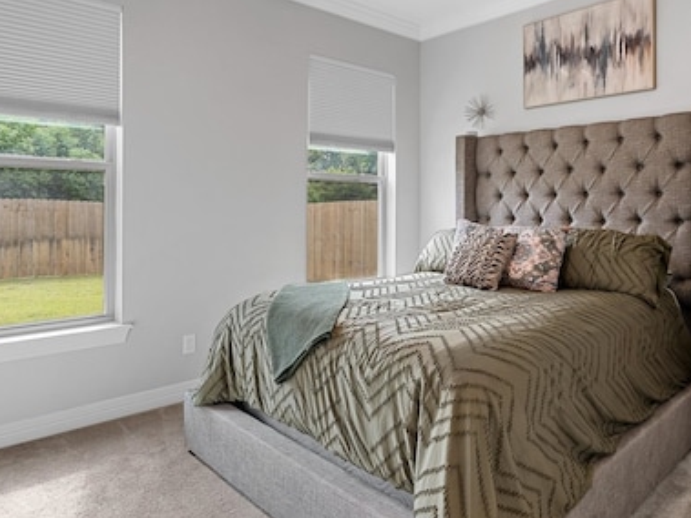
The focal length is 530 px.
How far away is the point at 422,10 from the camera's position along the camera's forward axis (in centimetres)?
382

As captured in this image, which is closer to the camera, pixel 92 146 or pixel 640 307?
pixel 640 307

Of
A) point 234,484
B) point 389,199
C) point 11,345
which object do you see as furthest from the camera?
point 389,199

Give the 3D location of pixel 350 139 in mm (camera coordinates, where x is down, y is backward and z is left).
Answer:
(-897, -3942, -55)

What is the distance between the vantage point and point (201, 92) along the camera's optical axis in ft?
10.6

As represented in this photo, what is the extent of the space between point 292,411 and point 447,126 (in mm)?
2782

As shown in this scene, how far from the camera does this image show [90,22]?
9.47ft

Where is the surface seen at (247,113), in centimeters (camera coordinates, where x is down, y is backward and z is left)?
(-93, -342, 61)

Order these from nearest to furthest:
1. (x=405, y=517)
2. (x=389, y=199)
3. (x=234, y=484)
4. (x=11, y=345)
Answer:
(x=405, y=517) < (x=234, y=484) < (x=11, y=345) < (x=389, y=199)

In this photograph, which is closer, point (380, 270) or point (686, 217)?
point (686, 217)

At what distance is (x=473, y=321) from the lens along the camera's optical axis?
6.13 ft

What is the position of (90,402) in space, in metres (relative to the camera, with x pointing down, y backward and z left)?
(0.73, -3.05, 1.30)

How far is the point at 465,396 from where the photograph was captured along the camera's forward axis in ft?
4.64

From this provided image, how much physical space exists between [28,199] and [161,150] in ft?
2.22

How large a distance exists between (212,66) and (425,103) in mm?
1757

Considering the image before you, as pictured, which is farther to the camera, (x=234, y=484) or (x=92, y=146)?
(x=92, y=146)

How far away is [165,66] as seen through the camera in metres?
3.10

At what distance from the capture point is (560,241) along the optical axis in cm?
265

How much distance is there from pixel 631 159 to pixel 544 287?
995 mm

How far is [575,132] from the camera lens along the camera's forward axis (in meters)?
3.11

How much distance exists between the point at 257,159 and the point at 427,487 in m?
2.55

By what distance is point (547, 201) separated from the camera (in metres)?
3.25

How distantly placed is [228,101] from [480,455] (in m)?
2.68
